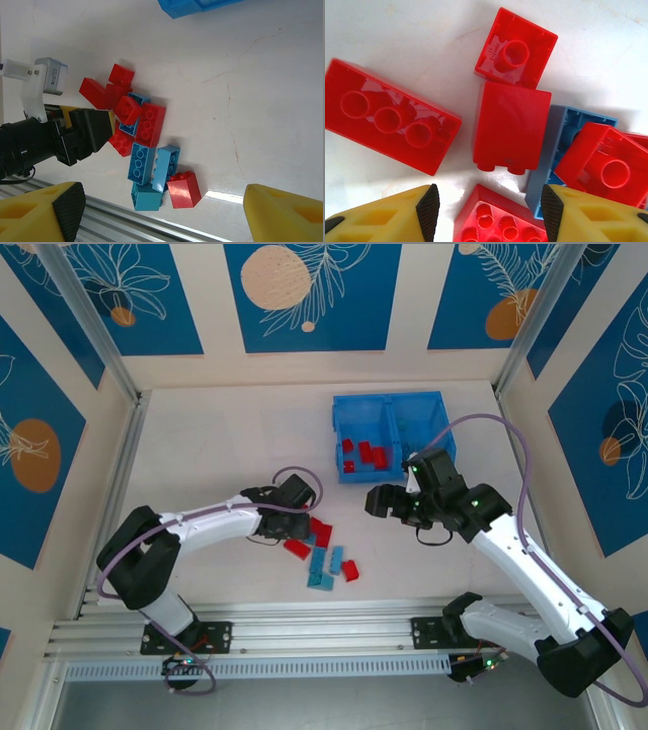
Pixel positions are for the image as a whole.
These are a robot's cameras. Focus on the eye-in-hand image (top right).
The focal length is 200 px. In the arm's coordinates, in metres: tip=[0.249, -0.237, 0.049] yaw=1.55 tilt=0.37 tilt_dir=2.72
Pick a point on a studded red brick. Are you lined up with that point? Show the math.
Studded red brick: at (499, 224)
Going straight down, the gripper lands at: (482, 170)
Offset right in the picture ≈ 0.007 m
Offset up in the picture ≈ -0.026 m
Picture right, in the arm's axes = (cos(yaw), sin(yaw)) = (cos(1.55), sin(1.55)) = (0.021, 1.000)
Picture up, in the arm's axes = (-sin(yaw), cos(yaw)) = (-1.000, 0.021)
Move = offset right * picture right + offset up * picture up = 0.007 * (0.021, 1.000) + (-0.026) * (-1.000, 0.021) = (0.026, 0.006) m
Goal = tip + move = (0.249, -0.237) + (0.026, 0.006) = (0.275, -0.231) m
Length of the move = sqrt(0.026^2 + 0.006^2) = 0.027 m
Lined up (within 0.02 m)? 0.027 >= 0.02, so no
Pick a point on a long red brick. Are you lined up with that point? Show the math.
Long red brick: at (390, 116)
Going straight down, the gripper lands at: (482, 170)
Offset right in the picture ≈ -0.045 m
Offset up in the picture ≈ 0.038 m
Picture right, in the arm's axes = (cos(yaw), sin(yaw)) = (cos(1.55), sin(1.55)) = (0.021, 1.000)
Picture up, in the arm's axes = (-sin(yaw), cos(yaw)) = (-1.000, 0.021)
Move = offset right * picture right + offset up * picture up = -0.045 * (0.021, 1.000) + 0.038 * (-1.000, 0.021) = (-0.039, -0.044) m
Goal = tip + move = (0.249, -0.237) + (-0.039, -0.044) = (0.210, -0.281) m
Length of the move = sqrt((-0.039)^2 + (-0.044)^2) = 0.059 m
Lined up (within 0.02 m)? 0.059 >= 0.02, so no
